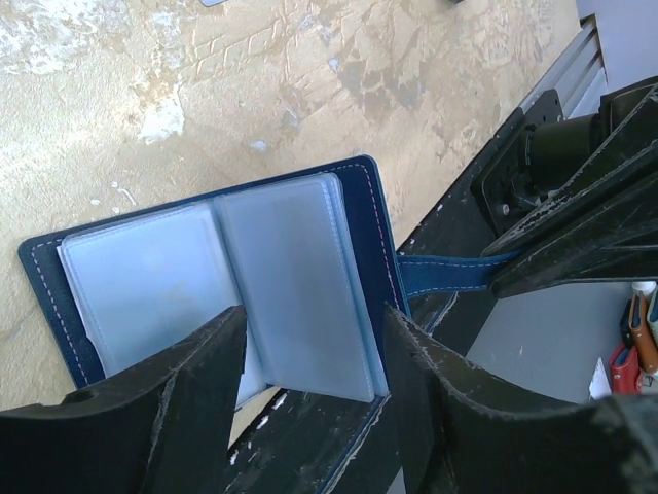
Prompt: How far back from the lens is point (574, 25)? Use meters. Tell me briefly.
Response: The camera's distance to point (574, 25) comes out to 0.501 metres.

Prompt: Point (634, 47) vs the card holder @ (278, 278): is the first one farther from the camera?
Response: yep

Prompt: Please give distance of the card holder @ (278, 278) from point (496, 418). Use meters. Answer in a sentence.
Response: The card holder @ (278, 278) and point (496, 418) sit about 0.129 metres from each other.

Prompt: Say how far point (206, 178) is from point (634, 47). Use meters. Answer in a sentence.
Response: The direct distance between point (206, 178) and point (634, 47) works out to 0.623 metres.

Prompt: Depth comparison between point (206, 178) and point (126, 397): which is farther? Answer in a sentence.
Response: From the camera's viewpoint, the farther of point (206, 178) and point (126, 397) is point (206, 178).

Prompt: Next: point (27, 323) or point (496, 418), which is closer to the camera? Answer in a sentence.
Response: Of point (27, 323) and point (496, 418), the one in front from the camera's view is point (496, 418).

